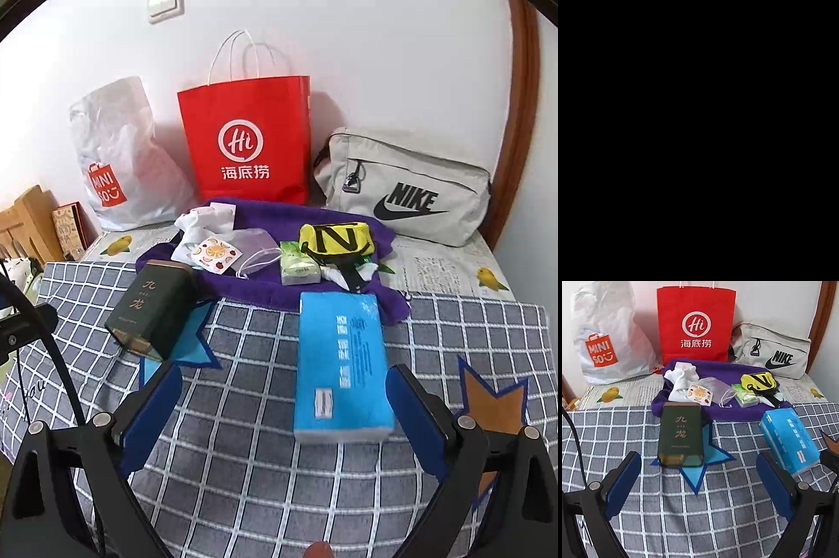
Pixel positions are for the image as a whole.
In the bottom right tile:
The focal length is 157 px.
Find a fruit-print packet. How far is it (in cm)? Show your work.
Position in the image: (700, 394)
Endpoints: (687, 390), (711, 399)
Apparent size = √((711 − 687)² + (399 − 390)²) = 26 px
Real size ≈ 6.4 cm
Depth = focal length × real size ÷ apparent size = 157 × 6.4 ÷ 26 = 38.6 cm
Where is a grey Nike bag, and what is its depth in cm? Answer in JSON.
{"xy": [775, 354], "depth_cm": 47.9}
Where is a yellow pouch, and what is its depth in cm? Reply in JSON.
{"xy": [758, 382], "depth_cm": 42.5}
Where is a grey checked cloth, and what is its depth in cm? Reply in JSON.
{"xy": [625, 432], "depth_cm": 33.2}
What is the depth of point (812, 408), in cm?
41.5
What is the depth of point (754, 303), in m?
0.484
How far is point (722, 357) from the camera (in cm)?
51.4
